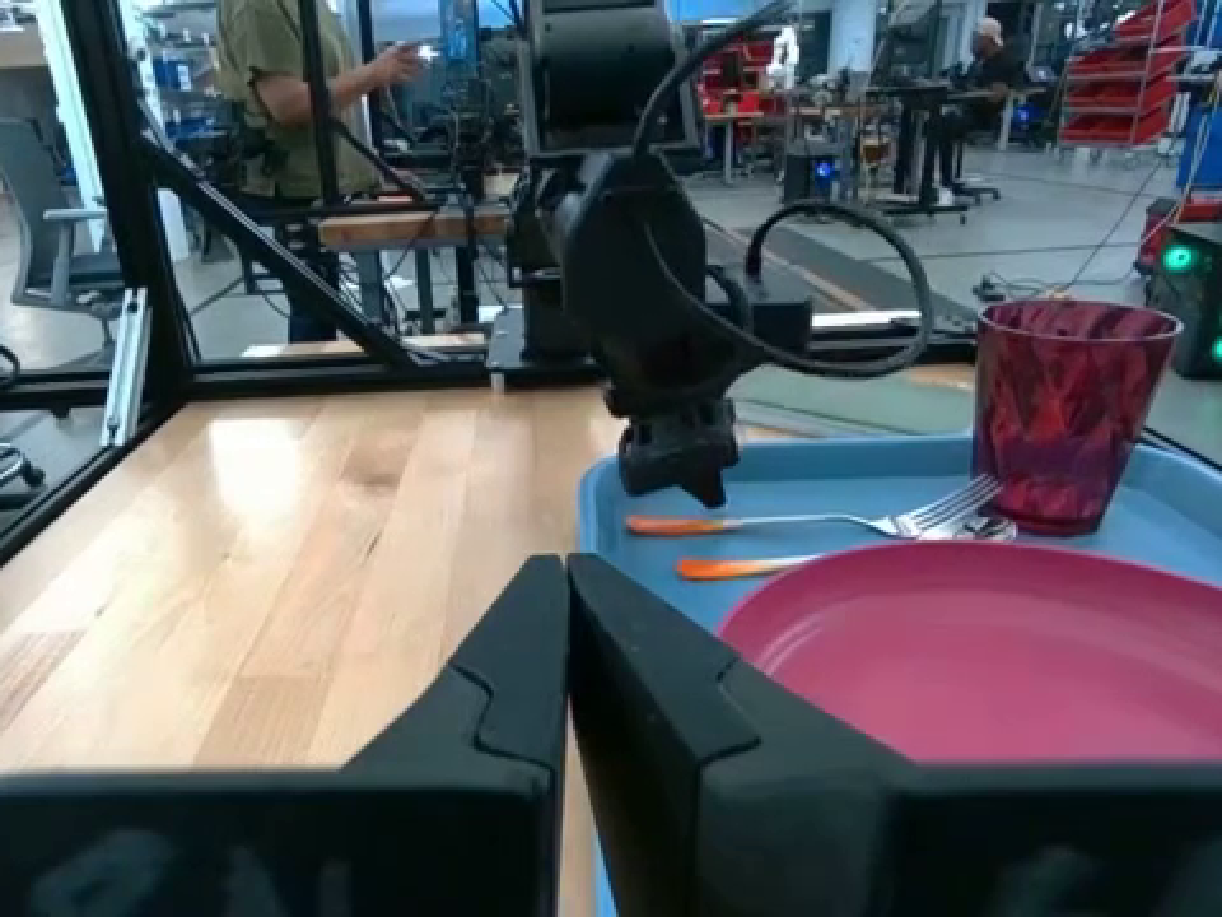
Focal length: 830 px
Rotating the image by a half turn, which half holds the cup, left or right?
Left.
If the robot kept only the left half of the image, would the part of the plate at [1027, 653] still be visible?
No.
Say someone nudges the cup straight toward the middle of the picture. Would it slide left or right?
Left.
